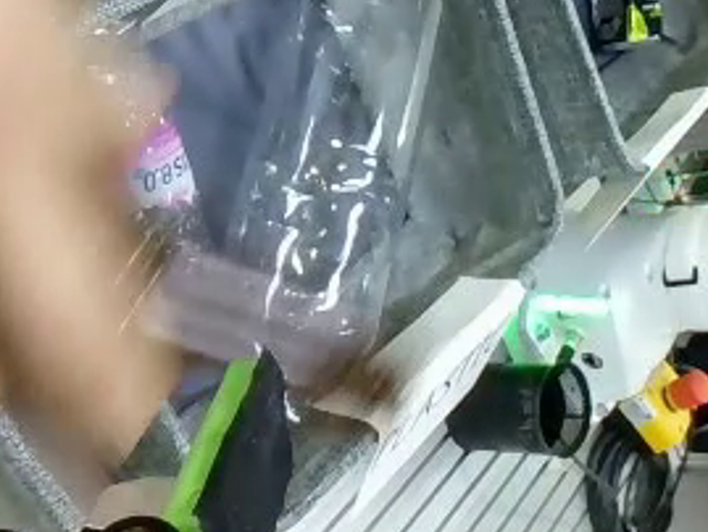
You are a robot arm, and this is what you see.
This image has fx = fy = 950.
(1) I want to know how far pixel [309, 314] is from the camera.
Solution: Measured from the camera, pixel [309, 314] is 51.0cm away.
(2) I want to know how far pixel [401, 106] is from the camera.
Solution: Measured from the camera, pixel [401, 106] is 56.3cm away.
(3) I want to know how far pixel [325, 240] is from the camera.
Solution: Measured from the camera, pixel [325, 240] is 53.4cm away.
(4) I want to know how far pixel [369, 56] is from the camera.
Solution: Measured from the camera, pixel [369, 56] is 55.1cm away.
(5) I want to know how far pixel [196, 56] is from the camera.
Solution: Measured from the camera, pixel [196, 56] is 47.6cm away.
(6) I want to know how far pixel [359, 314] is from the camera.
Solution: Measured from the camera, pixel [359, 314] is 53.1cm away.
